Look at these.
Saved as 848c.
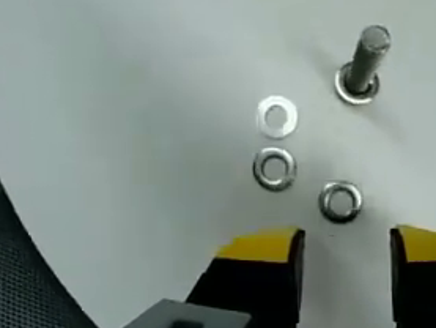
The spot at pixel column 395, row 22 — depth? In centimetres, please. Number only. 13.4
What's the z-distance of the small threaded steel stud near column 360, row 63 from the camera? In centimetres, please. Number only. 10.0
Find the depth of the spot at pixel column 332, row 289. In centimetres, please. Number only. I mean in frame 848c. 14.3
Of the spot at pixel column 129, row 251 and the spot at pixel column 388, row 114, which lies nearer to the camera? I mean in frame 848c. spot at pixel column 388, row 114
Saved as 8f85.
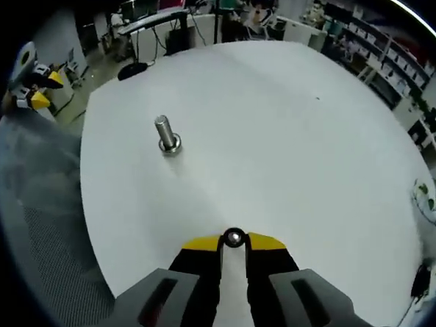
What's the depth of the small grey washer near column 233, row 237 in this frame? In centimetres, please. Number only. 11.3
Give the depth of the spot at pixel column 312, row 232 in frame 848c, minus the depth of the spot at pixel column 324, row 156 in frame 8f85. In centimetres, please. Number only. -9.6
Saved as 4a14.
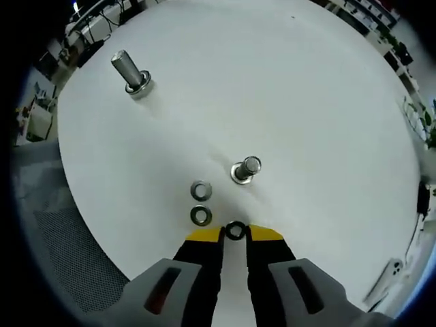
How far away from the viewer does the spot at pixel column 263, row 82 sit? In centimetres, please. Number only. 14.8
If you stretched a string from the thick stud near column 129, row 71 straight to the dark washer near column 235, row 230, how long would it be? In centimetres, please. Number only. 19.7
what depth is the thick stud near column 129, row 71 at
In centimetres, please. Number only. 10.4
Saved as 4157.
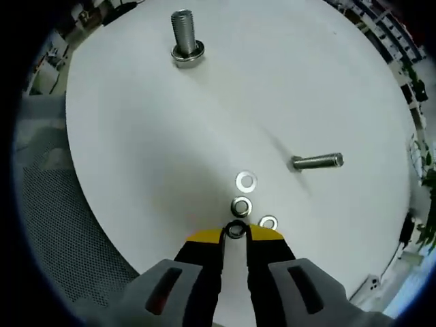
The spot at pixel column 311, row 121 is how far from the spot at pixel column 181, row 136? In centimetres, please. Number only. 13.8
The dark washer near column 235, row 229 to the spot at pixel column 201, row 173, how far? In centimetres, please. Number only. 6.0
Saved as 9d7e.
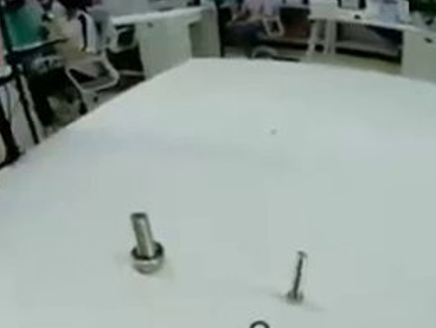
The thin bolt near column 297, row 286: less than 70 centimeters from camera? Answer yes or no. yes
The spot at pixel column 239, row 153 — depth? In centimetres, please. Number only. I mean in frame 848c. 15.5
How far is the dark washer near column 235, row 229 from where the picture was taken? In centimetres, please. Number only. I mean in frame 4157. 12.1
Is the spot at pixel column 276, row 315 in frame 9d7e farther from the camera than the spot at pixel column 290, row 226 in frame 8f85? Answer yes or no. yes
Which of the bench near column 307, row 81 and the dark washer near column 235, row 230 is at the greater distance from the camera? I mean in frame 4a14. bench
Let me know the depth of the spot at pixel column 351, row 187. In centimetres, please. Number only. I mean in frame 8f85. 20.8
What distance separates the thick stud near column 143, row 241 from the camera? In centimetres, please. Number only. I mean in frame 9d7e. 36.2
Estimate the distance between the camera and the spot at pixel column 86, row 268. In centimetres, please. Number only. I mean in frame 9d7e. 38.3
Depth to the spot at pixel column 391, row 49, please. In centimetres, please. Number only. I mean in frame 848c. 13.5
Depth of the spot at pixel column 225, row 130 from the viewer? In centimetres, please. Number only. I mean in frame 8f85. 26.9
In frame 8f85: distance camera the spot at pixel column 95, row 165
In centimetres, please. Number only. 23.6
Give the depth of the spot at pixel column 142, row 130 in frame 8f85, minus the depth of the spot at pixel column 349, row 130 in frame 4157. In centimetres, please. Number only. 12.7
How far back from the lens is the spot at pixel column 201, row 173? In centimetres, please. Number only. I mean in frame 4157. 12.3
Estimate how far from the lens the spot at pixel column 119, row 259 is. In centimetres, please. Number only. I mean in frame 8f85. 15.8
